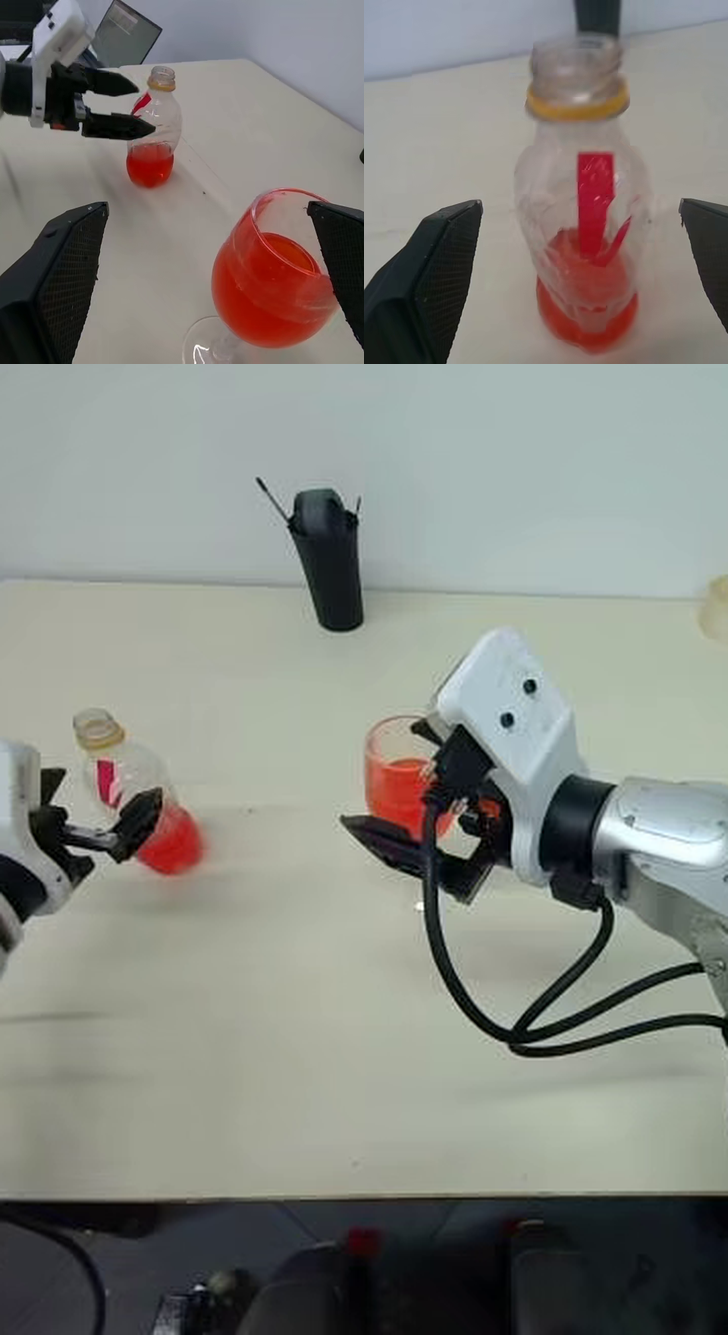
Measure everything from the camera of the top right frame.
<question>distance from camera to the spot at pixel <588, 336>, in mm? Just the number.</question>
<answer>164</answer>
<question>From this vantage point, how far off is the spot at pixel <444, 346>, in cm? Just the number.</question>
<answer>7</answer>
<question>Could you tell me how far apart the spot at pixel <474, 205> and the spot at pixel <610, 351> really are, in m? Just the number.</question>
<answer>0.13</answer>
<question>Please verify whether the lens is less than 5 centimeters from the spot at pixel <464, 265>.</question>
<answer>No</answer>
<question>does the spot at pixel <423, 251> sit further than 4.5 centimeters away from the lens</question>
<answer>Yes</answer>
